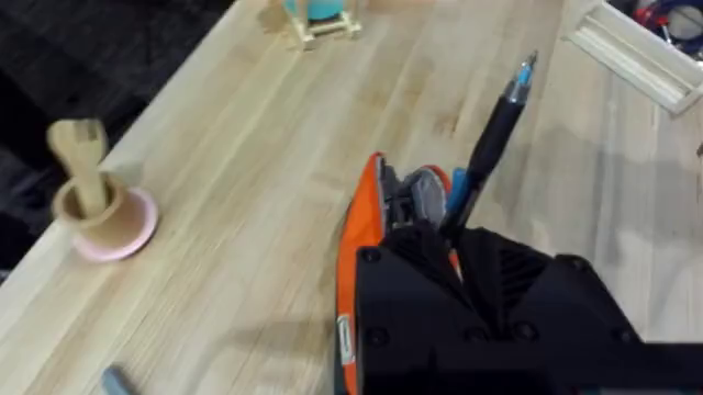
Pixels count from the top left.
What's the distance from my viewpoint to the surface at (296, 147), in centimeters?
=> 47.2 centimeters.
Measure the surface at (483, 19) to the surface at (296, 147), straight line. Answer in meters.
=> 0.351 meters.
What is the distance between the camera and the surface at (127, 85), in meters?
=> 1.581 meters.
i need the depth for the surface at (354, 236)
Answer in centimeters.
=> 33.9 centimeters.
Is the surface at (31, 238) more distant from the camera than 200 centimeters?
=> No.
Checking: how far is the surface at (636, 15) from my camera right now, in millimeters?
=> 549 millimeters.
